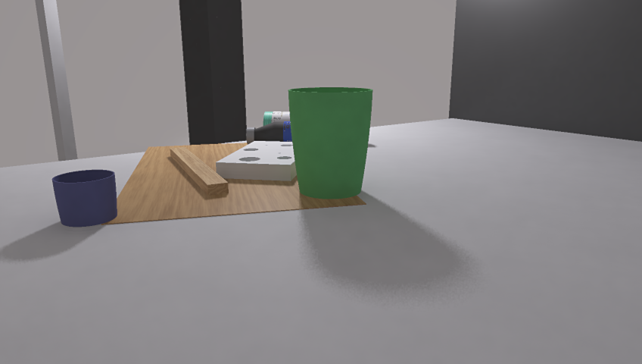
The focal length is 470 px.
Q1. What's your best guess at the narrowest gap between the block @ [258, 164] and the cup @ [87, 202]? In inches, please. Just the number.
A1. 6.3

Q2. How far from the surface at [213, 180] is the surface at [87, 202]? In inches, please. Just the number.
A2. 6.1

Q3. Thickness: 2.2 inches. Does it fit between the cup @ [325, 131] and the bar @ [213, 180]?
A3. yes

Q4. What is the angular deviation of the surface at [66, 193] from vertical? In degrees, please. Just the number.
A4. 2

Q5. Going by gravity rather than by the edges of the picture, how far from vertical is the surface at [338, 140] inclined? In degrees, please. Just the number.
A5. 5

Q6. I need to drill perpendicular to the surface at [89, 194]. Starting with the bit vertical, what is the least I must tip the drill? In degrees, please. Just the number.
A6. 88

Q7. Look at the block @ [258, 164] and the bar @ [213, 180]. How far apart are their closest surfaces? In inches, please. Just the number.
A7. 0.2

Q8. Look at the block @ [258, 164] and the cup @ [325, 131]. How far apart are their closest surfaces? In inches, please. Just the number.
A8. 1.1

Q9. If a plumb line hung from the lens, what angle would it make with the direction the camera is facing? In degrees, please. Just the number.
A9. 75

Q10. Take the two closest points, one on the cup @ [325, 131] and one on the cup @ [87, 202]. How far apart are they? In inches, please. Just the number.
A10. 7.5

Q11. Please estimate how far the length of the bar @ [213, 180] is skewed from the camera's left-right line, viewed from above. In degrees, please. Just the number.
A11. 64

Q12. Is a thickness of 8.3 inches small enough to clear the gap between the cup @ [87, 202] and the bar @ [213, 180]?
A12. no

